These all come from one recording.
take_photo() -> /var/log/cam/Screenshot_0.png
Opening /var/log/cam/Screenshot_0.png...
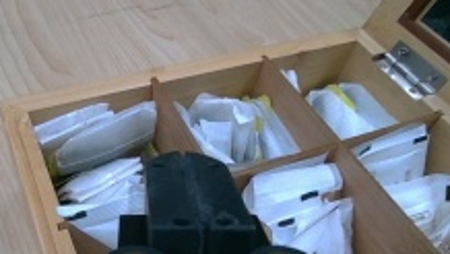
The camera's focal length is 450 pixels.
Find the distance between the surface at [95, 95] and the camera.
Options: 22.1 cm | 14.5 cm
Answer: 22.1 cm
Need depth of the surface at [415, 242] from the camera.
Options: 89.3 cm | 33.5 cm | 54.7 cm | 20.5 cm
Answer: 20.5 cm
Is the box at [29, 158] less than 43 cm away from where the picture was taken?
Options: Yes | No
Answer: Yes
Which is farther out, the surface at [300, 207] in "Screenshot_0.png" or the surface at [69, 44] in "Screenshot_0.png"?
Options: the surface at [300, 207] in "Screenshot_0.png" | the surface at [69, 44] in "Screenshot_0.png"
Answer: the surface at [69, 44] in "Screenshot_0.png"
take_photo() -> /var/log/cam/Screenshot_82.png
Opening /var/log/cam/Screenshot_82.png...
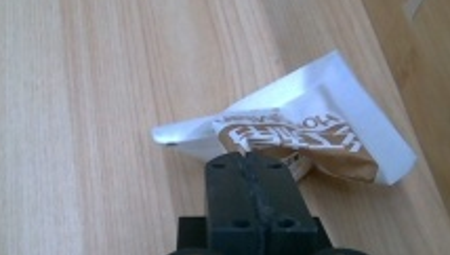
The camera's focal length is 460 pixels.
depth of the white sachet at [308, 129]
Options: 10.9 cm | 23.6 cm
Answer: 10.9 cm
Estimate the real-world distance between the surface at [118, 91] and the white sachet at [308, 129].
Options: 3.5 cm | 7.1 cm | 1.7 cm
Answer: 7.1 cm
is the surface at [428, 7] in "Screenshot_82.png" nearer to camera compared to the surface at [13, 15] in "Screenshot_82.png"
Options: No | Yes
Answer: Yes
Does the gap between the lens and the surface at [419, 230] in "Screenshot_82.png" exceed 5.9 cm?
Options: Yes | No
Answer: Yes
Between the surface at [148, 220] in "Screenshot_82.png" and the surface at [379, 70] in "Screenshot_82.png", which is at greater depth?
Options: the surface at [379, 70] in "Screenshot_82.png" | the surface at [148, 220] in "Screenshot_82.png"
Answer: the surface at [379, 70] in "Screenshot_82.png"
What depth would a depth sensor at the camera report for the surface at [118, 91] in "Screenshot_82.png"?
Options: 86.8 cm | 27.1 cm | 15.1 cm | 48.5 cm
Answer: 15.1 cm
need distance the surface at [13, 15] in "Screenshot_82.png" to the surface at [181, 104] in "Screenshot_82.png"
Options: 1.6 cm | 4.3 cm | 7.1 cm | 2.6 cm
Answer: 7.1 cm
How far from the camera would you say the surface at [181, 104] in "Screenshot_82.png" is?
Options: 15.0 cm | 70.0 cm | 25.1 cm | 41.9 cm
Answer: 15.0 cm
